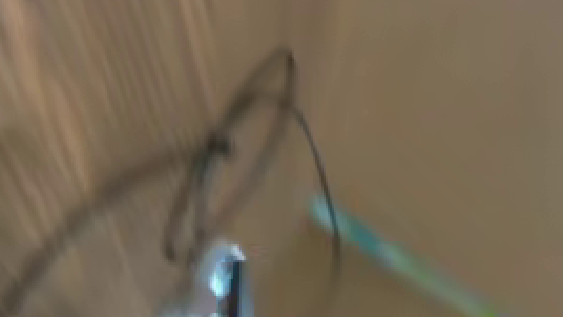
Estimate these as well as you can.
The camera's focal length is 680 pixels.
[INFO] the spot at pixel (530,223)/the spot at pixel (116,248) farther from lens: the spot at pixel (530,223)
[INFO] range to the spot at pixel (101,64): 13.1 inches
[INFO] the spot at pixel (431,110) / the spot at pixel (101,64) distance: 21.4 inches
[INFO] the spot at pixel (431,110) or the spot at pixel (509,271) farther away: the spot at pixel (509,271)
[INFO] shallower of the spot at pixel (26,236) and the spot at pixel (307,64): the spot at pixel (26,236)
